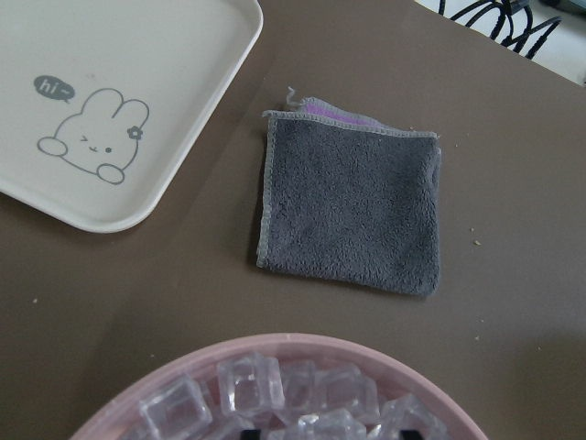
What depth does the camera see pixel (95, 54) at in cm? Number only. 30.4
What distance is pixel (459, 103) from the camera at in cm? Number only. 34.8
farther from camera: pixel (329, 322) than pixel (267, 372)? yes
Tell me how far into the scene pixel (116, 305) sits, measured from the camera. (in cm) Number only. 25.3
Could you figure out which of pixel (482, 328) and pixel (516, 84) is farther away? pixel (516, 84)
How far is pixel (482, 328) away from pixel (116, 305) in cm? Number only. 23.9
